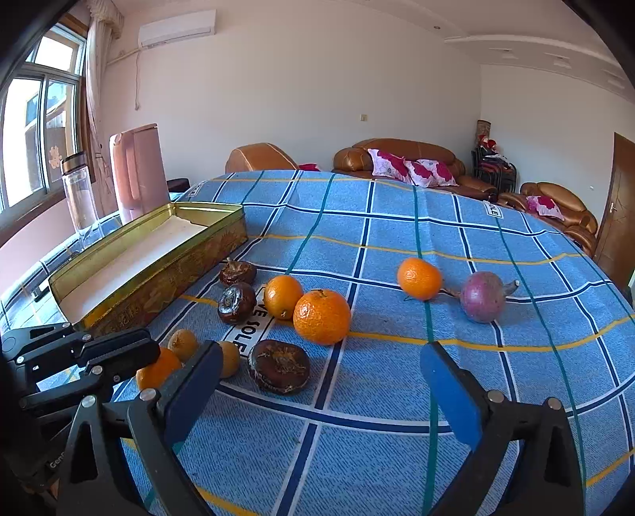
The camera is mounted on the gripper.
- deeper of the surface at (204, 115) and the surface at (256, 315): the surface at (204, 115)
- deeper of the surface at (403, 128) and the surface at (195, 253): the surface at (403, 128)
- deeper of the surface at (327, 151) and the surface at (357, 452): the surface at (327, 151)
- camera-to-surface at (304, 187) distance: 428 mm
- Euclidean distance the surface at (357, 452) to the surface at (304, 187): 411 mm
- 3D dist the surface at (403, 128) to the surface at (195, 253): 3311 mm
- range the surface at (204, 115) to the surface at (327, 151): 1415 mm
